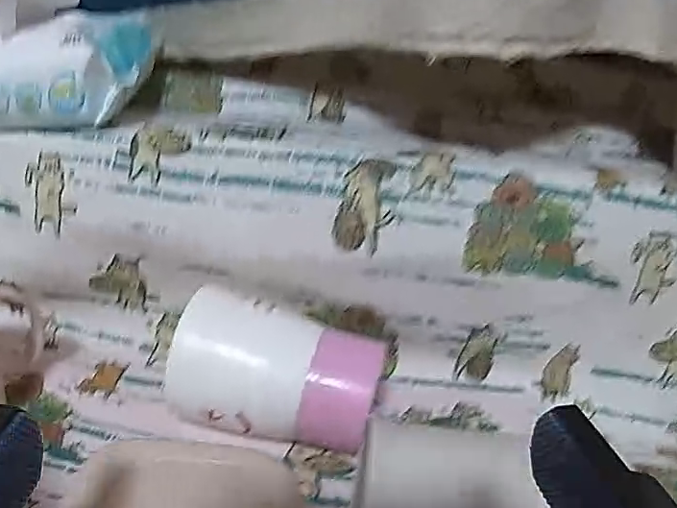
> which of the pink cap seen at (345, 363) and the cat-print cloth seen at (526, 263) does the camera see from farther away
The cat-print cloth, it's more distant.
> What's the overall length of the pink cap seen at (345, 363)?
About 6.2 cm.
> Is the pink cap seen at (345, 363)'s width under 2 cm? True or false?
False
